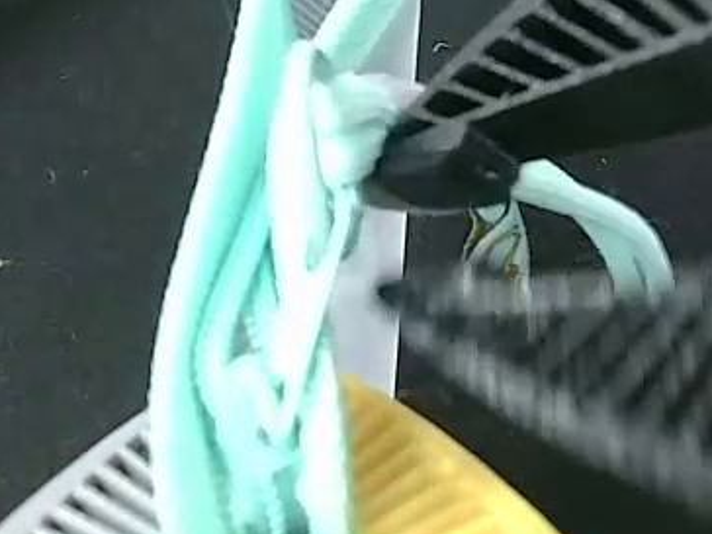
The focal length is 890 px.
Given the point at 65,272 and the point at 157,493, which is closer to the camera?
the point at 157,493

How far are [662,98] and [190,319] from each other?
5.8 cm

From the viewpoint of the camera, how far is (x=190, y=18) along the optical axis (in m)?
0.430

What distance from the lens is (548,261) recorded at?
1.115 feet

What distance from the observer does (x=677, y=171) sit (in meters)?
0.356

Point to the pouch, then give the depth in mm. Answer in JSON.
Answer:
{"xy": [270, 310], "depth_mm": 105}

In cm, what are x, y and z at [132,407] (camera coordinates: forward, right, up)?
(32.4, -8.2, -5.1)

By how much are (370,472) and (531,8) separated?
0.196ft

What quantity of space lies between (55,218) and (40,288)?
0.114 feet

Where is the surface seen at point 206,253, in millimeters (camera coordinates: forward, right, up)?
(104, -18, 2)

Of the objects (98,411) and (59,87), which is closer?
(98,411)

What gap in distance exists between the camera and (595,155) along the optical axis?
1.195 feet

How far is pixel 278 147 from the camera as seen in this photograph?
0.349 feet

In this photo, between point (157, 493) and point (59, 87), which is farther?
point (59, 87)

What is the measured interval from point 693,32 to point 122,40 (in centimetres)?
37.6

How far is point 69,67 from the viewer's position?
1.381ft

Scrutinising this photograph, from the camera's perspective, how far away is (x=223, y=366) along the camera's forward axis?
0.330 feet

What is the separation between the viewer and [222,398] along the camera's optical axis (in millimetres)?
100
